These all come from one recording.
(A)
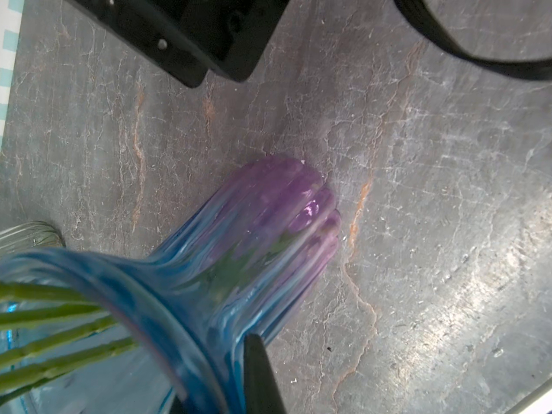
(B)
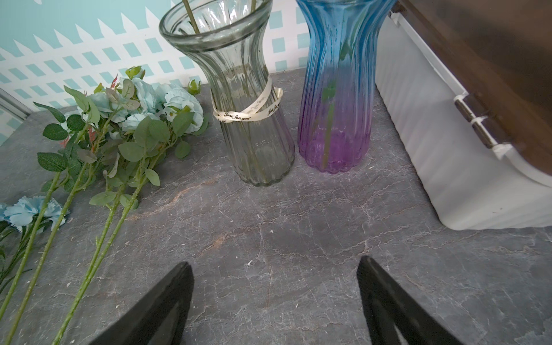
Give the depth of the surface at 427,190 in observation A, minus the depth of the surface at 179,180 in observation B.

-4 inches

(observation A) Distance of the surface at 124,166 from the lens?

13 inches

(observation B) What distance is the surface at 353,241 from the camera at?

10 inches

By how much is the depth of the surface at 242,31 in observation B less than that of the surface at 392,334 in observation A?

5 inches

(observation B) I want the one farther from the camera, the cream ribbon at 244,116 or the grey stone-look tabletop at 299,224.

the grey stone-look tabletop

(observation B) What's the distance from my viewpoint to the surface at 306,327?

8 inches

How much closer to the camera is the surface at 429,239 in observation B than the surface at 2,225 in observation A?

9 inches

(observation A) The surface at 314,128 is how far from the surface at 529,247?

6 inches

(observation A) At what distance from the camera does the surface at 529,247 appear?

9 inches

